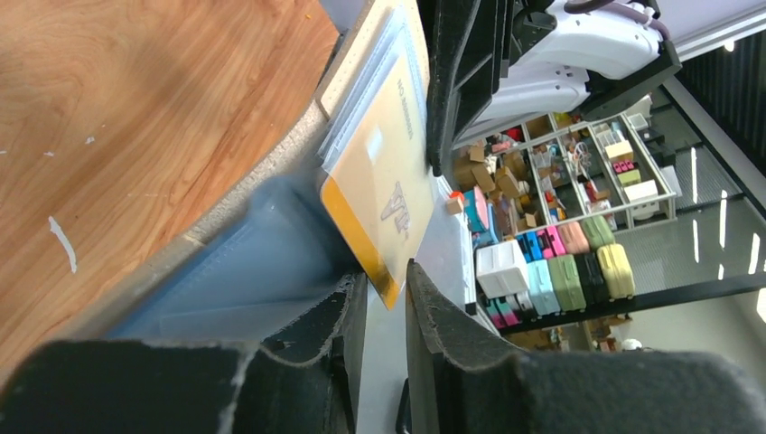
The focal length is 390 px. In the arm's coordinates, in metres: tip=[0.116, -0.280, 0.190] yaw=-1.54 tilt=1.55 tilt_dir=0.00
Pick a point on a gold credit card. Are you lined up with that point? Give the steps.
Gold credit card: at (376, 189)
Going straight down, the gripper lands at: (122, 350)
Gap right in the image ≈ -0.025 m (measured parallel to the ground, though from here the point appears right of the landing spot)
Gap up in the image ≈ 0.016 m
Image right, in the arm's axes = (cos(yaw), sin(yaw)) = (cos(-1.54), sin(-1.54)) = (0.031, -1.000)
Image up, in the arm's axes = (-sin(yaw), cos(yaw)) = (1.000, 0.031)
Move = gap right · image right + gap up · image up = -0.025 · (0.031, -1.000) + 0.016 · (1.000, 0.031) = (0.015, 0.025) m
New position = tip + move = (0.116, -0.280) + (0.015, 0.025) = (0.131, -0.255) m
Length of the move = √(0.015² + 0.025²) = 0.029 m
Lined up (within 0.02 m)? 0.029 ≥ 0.02, so no
